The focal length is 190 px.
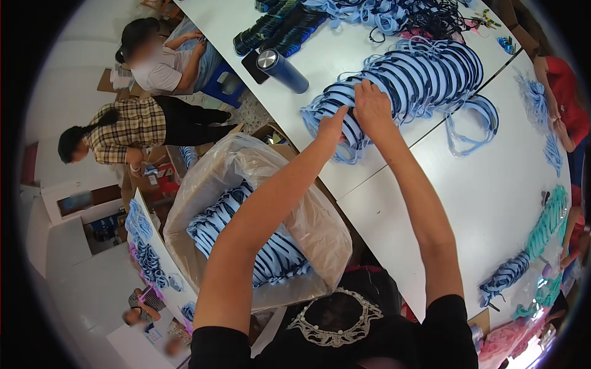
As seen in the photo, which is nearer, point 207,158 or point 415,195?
point 415,195

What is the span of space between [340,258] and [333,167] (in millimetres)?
291

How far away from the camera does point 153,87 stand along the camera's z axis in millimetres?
710

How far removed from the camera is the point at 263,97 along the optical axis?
62.4 cm

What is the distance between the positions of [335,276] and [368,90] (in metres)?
0.41

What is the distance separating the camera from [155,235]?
111.7 centimetres

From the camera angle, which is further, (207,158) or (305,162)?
(207,158)

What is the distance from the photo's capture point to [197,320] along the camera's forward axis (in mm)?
161

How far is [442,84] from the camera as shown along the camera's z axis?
35.2 cm

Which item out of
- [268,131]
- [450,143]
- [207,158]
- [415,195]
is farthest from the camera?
[268,131]

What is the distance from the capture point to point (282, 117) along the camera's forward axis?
2.053ft

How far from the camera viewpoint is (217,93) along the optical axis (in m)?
1.47

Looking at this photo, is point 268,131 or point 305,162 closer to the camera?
point 305,162

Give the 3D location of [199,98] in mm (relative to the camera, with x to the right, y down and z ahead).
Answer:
(-1206, -982, 1704)

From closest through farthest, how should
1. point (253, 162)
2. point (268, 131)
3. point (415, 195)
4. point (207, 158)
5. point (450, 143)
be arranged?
point (415, 195) → point (253, 162) → point (207, 158) → point (450, 143) → point (268, 131)

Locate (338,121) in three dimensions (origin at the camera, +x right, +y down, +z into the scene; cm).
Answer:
(6.7, -14.2, 39.4)

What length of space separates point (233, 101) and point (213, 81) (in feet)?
1.30

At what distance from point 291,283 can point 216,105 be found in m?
1.79

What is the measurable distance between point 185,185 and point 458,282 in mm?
671

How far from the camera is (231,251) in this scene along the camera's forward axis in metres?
0.22

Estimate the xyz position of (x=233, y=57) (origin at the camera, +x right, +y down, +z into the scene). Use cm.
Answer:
(-32.1, -55.8, 63.3)

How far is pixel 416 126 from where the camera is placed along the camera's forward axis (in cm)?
49.4

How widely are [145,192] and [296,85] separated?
1972 mm
